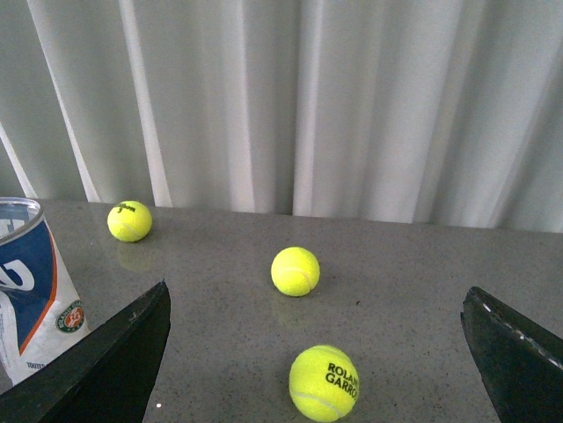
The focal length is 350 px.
Q1. Which has the larger distance to the camera, pixel <162, 382> or pixel <91, 352>?
A1. It would be pixel <162, 382>.

Q2. Which would the camera see as farther away: pixel <399, 122> or the ball at pixel <323, 382>?
A2. Pixel <399, 122> lies farther out.

Q3. please estimate depth for pixel <487, 306>
[centimetres]
A3. 8.9 cm.

Q4. distance from camera to pixel <389, 93> (centimetres)?
A4. 57.1 cm, roughly.

